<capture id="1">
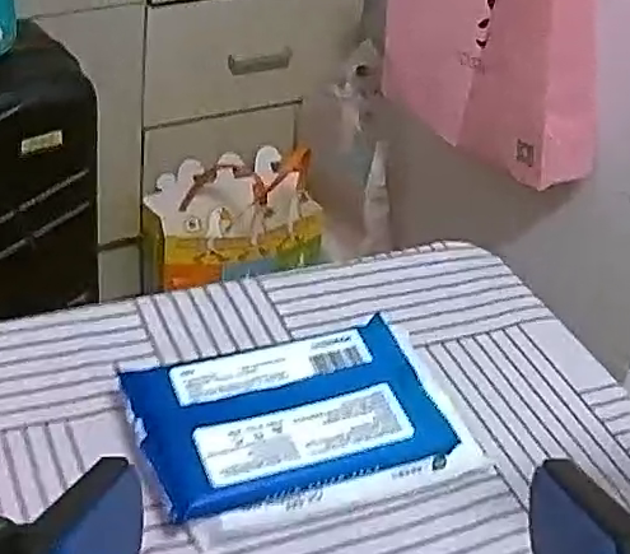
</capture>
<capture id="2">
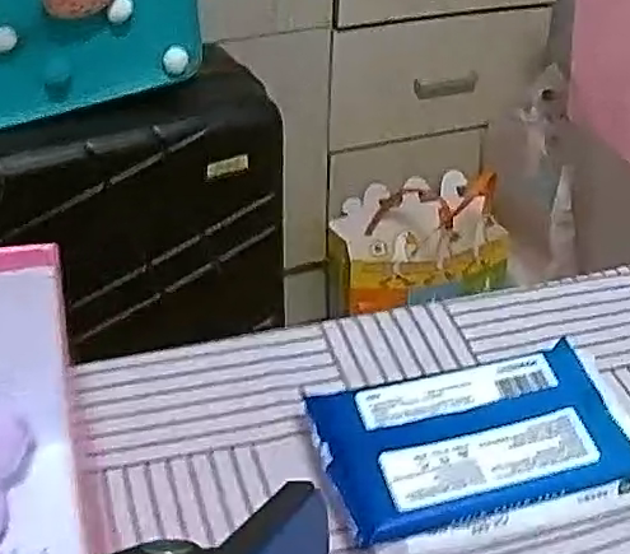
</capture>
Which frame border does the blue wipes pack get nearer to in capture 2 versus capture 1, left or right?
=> Right.
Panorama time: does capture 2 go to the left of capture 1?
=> Yes.
